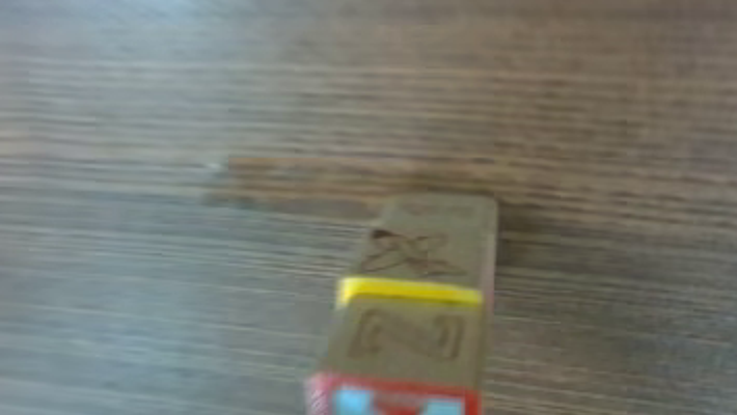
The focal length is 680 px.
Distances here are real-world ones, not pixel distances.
Q: How far is point (351, 386) from point (499, 366)? Tell me briefly.
A: The estimated distance from point (499, 366) to point (351, 386) is 10.3 cm.
Q: How far is point (719, 69) from point (331, 378)? Tell me briefly.
A: The estimated distance from point (331, 378) to point (719, 69) is 12.4 cm.
Q: How far is point (735, 347) from point (19, 113)? Tell me briefly.
A: The estimated distance from point (19, 113) to point (735, 347) is 22.8 cm.
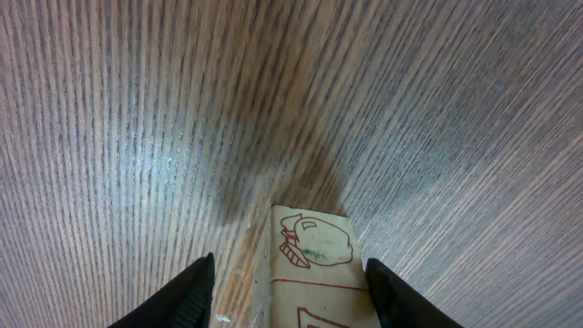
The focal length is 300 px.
Q: How far is point (266, 217) from point (520, 88)? Tell me briefly.
A: The estimated distance from point (520, 88) to point (266, 217) is 9.0 cm.
Q: How far is point (167, 206) from point (76, 140)? Tell me briefly.
A: The estimated distance from point (76, 140) to point (167, 206) is 3.5 cm.
Q: How far is point (390, 194) from point (44, 63)? Tell me briefly.
A: The estimated distance from point (44, 63) to point (390, 194) is 11.1 cm.
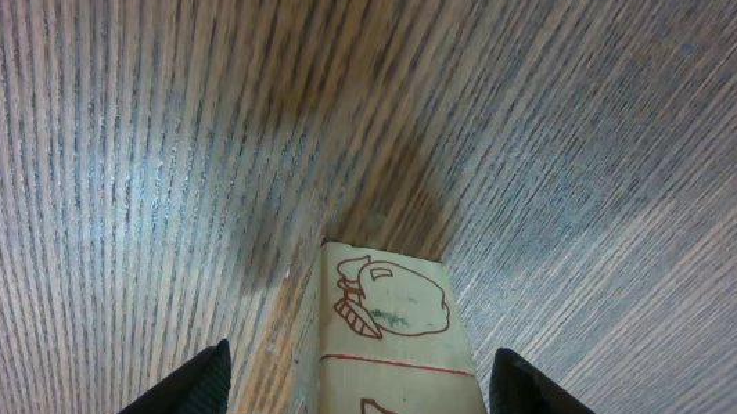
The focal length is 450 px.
Q: How far is point (312, 128) from point (274, 366)? Tell me briefly.
A: The estimated distance from point (274, 366) to point (312, 128) is 7.5 cm.
Q: How far is point (613, 32) from point (220, 151)? Tell me briefly.
A: The estimated distance from point (220, 151) to point (613, 32) is 7.5 cm.
Q: How far is point (538, 251) from point (135, 169)? Tell me briefly.
A: The estimated distance from point (135, 169) to point (538, 251) is 9.1 cm.
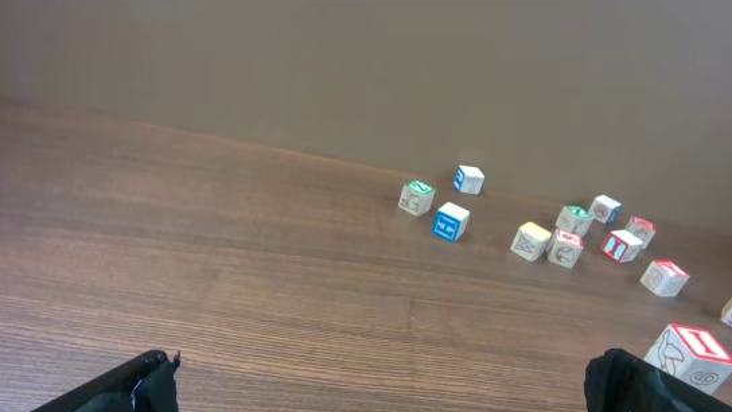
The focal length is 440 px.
Q: How far is point (684, 10) from point (637, 146)? Tell me briefly.
A: The estimated distance from point (637, 146) to point (684, 10) is 18.4 cm.
Q: How far is point (685, 82) from point (646, 385)? Tell me briefly.
A: The estimated distance from point (646, 385) to point (685, 82) is 67.5 cm.
Q: How far is point (312, 55) from point (634, 331)? Tell me briefly.
A: The estimated distance from point (634, 331) to point (312, 55) is 48.5 cm.
